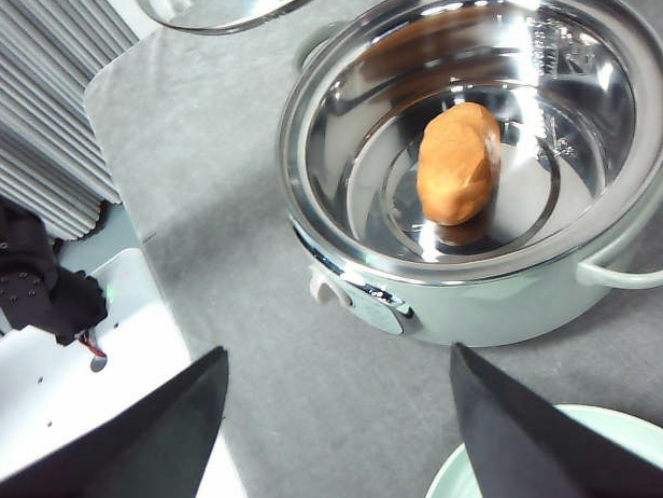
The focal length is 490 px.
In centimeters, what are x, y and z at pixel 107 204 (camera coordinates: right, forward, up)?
(-73.9, 162.1, 14.8)

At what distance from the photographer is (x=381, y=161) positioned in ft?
1.375

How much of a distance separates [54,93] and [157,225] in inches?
38.67

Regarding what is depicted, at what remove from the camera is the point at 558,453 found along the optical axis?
0.251ft

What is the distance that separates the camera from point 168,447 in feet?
0.294

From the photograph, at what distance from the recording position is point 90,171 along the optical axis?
1.472 meters

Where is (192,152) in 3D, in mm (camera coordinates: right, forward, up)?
(-161, 564, 111)

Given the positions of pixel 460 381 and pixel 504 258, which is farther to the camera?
pixel 504 258

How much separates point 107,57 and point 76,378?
108.9 cm

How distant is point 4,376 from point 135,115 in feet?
1.102

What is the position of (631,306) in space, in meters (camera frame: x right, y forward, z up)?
(0.212, 0.344, -0.041)

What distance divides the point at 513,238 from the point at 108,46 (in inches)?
50.65

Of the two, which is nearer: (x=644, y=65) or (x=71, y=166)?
(x=644, y=65)

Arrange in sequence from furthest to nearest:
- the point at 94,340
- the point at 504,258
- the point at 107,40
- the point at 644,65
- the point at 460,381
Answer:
the point at 107,40 > the point at 94,340 > the point at 644,65 > the point at 504,258 > the point at 460,381

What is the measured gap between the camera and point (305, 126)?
1.162ft

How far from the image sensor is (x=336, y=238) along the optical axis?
0.986 ft

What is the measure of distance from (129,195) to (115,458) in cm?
53.8

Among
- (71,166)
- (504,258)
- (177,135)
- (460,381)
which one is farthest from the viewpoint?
(71,166)

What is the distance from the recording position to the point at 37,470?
7.2cm

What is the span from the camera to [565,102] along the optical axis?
34.4cm

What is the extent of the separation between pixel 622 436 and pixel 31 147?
149.0 cm

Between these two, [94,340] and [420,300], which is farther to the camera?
[94,340]

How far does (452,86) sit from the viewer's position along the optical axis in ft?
1.301
